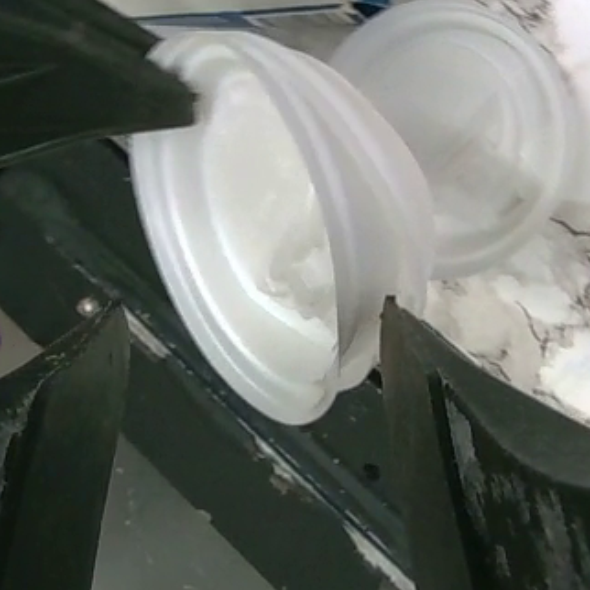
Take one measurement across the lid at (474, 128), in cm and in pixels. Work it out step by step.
Physical size ~ 8.5 cm
Edge pixels: (414, 1), (527, 238)
Size in the image = sqrt((527 - 414)**2 + (238 - 1)**2) = 263 px
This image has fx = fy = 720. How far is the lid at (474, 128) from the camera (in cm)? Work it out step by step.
Depth = focal length * physical size / size in the image = 720 * 8.5 / 263 = 23.3 cm
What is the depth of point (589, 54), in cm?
23.1
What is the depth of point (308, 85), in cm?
14.2
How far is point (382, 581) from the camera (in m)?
0.311
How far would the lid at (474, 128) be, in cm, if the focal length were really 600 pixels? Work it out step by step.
Depth = focal length * physical size / size in the image = 600 * 8.5 / 263 = 19.4 cm
